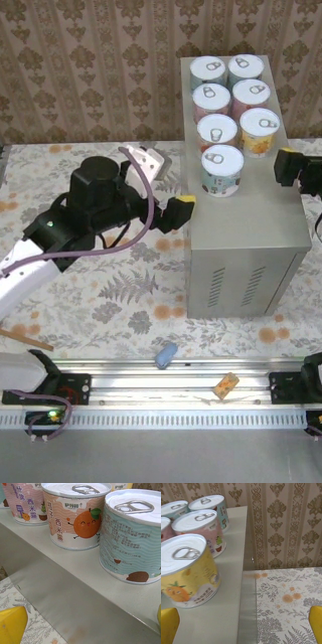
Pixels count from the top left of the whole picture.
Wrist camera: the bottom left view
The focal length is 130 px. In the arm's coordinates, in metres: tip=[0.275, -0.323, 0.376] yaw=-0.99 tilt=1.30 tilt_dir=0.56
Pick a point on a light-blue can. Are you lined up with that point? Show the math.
Light-blue can: pixel (145, 536)
Going straight down, the gripper lands at: (91, 617)
Offset right in the picture ≈ 0.037 m
Offset up in the picture ≈ 0.032 m
Picture right, in the arm's axes = (cos(yaw), sin(yaw)) = (cos(-0.99), sin(-0.99)) = (0.549, -0.836)
Picture up, in the arm's axes = (-sin(yaw), cos(yaw)) = (0.836, 0.549)
Move = offset right × picture right + offset up × picture up = 0.037 × (0.549, -0.836) + 0.032 × (0.836, 0.549) = (0.047, -0.013) m
Target = tip + move = (0.275, -0.323) + (0.047, -0.013) = (0.322, -0.336) m
Length of the move = √(0.047² + (-0.013)²) = 0.049 m
Lined up (within 0.02 m)? 0.049 ≥ 0.02, so no
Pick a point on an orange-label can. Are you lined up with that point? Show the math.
Orange-label can: pixel (76, 515)
Going straight down, the gripper lands at: (91, 617)
Offset right in the picture ≈ -0.015 m
Offset up in the picture ≈ 0.078 m
Picture right, in the arm's axes = (cos(yaw), sin(yaw)) = (cos(-0.99), sin(-0.99)) = (0.549, -0.836)
Picture up, in the arm's axes = (-sin(yaw), cos(yaw)) = (0.836, 0.549)
Move = offset right × picture right + offset up × picture up = -0.015 × (0.549, -0.836) + 0.078 × (0.836, 0.549) = (0.057, 0.055) m
Target = tip + move = (0.275, -0.323) + (0.057, 0.055) = (0.332, -0.268) m
Length of the move = √(0.057² + 0.055²) = 0.079 m
Lined up (within 0.02 m)? 0.079 ≥ 0.02, so no
